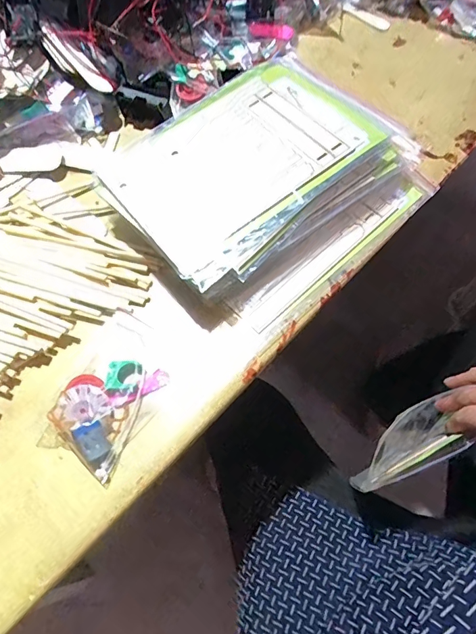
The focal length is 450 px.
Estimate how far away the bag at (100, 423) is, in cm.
33.6
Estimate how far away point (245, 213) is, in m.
0.38
